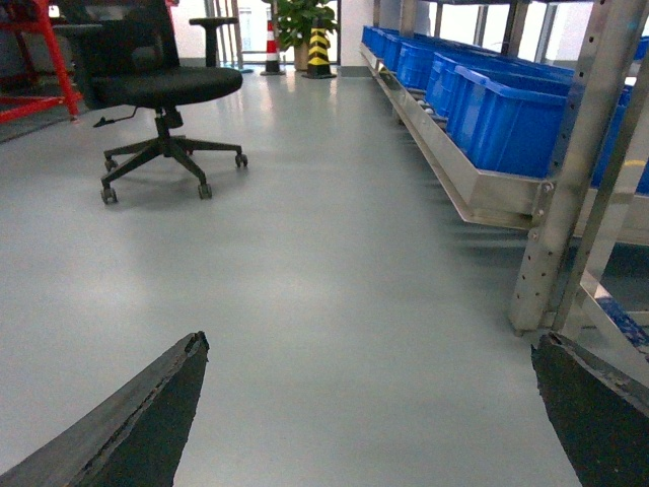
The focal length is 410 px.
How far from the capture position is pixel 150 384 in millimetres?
81

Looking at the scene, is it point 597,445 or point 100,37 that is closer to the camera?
point 597,445

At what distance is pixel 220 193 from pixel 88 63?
62.9 cm

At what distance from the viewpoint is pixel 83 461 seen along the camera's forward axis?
64 mm

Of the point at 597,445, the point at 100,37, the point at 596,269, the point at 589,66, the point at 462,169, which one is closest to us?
the point at 597,445

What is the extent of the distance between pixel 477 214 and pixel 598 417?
0.837m

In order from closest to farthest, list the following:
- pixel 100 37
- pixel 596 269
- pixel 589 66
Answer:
pixel 589 66, pixel 596 269, pixel 100 37

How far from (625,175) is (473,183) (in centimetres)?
24.7

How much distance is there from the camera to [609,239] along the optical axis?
0.728m

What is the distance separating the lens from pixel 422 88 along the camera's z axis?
161.0 cm

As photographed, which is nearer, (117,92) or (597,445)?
(597,445)

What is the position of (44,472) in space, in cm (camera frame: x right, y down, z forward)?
(-4.4, 3.4, 6.2)

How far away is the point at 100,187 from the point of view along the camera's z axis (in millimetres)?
1731

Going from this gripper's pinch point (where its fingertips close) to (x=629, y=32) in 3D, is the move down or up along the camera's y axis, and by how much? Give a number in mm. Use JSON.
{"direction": "up", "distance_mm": 349}

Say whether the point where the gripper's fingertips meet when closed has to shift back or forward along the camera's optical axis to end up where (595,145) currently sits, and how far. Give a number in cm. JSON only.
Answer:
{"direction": "forward", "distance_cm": 58.7}

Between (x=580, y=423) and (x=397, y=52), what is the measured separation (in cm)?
216.5

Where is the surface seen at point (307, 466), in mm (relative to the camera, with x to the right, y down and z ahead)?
(-41, 358, 674)

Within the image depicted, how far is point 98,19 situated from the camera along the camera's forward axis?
5.015 ft

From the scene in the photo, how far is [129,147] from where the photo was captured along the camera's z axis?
1.835 meters

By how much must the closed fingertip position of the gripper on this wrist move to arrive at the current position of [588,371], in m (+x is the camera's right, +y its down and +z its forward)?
(0.041, 0.001, -0.022)

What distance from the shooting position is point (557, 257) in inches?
31.74

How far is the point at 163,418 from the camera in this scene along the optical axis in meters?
0.082

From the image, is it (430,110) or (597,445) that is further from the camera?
(430,110)

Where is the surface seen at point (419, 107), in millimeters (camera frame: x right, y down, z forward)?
(277, -461, 1291)

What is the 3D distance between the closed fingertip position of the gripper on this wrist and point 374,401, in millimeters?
740

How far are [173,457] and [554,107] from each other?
33.79 inches

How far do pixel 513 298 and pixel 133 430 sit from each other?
3.178 feet
